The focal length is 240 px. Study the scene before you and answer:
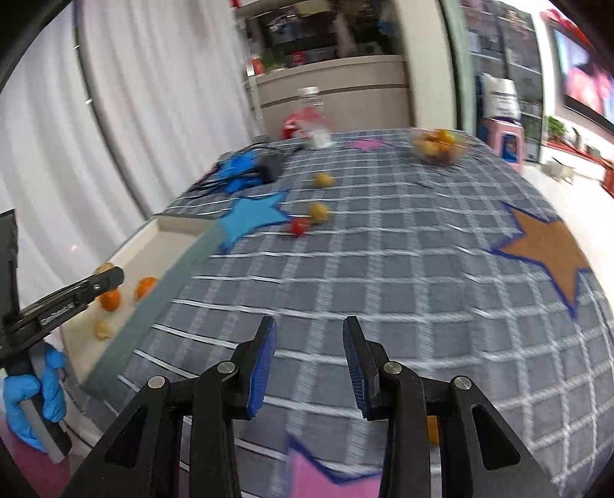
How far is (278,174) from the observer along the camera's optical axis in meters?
0.45

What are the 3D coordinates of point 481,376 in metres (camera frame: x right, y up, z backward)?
(0.122, -0.081, -0.121)

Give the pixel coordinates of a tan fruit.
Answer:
(103, 330)

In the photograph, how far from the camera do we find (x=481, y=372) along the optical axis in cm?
12.2

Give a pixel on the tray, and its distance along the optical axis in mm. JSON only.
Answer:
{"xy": [154, 245], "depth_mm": 362}

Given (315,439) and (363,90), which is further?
(363,90)

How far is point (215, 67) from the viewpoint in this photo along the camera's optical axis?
1027 millimetres

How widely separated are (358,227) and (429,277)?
0.11 meters

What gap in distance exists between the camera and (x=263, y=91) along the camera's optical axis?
1.33 meters

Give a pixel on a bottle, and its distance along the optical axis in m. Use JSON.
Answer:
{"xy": [317, 123], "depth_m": 0.494}

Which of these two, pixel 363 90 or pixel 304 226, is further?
pixel 363 90

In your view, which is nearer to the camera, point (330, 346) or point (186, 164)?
point (330, 346)

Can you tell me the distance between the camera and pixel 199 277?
271 mm

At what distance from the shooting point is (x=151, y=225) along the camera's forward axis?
0.38 m

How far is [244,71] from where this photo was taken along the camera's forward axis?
1.26 m

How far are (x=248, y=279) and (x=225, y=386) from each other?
0.19 metres

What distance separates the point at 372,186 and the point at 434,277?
194 mm

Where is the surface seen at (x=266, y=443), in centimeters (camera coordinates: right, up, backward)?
(-2.9, -12.2, -12.4)

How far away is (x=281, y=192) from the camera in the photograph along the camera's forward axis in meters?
0.39

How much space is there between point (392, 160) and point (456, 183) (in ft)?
0.47
